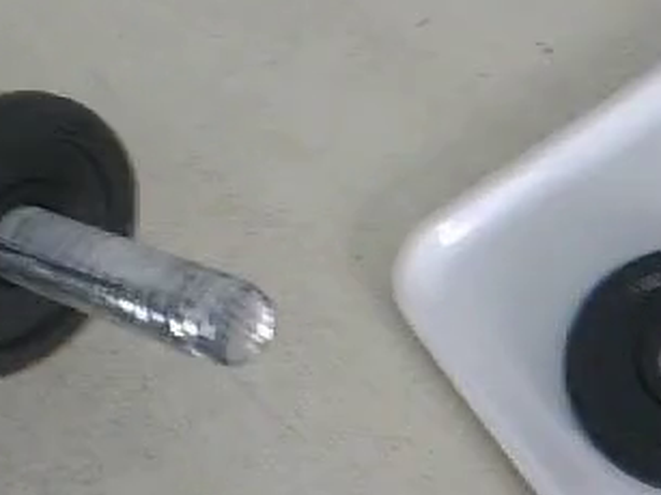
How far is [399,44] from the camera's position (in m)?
0.465

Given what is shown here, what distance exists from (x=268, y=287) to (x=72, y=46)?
15.0 centimetres

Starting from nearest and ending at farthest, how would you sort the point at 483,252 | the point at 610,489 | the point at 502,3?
the point at 610,489 → the point at 483,252 → the point at 502,3

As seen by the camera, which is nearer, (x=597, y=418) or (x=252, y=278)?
(x=597, y=418)

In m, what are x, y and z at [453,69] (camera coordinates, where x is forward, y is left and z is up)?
(0.456, -0.053, 0.076)

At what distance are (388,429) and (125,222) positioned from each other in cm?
13.6

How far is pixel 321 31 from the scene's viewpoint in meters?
0.473

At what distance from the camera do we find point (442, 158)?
1.431 feet

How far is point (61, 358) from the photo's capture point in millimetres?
417

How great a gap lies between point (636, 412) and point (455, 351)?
0.230 ft

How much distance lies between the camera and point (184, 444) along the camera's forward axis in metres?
0.394

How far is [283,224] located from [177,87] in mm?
84

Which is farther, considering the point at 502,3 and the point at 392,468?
the point at 502,3

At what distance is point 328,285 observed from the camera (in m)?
0.416

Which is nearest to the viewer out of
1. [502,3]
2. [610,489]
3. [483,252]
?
[610,489]

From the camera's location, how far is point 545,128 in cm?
43.6

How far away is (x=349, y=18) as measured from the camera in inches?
18.71

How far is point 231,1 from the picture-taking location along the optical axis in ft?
1.596

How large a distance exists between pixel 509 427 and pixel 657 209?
4.31 inches

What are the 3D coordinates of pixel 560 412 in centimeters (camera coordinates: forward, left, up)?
(37.9, -8.4, -6.0)

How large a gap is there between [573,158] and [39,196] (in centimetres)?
22.6

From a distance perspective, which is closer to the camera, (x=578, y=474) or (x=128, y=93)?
(x=578, y=474)

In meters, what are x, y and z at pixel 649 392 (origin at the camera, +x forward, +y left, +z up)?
(0.368, -0.114, -0.052)
